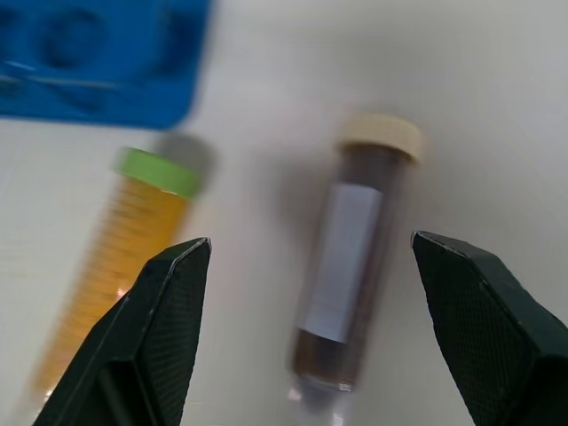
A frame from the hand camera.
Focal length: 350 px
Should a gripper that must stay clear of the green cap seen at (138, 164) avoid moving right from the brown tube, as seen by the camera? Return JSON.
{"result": "no"}
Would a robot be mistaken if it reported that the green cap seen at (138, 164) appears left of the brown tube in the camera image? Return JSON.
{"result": "no"}
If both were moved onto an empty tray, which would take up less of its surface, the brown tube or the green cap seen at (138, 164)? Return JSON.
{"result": "the green cap"}
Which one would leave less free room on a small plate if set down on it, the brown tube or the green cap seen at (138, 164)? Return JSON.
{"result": "the brown tube"}
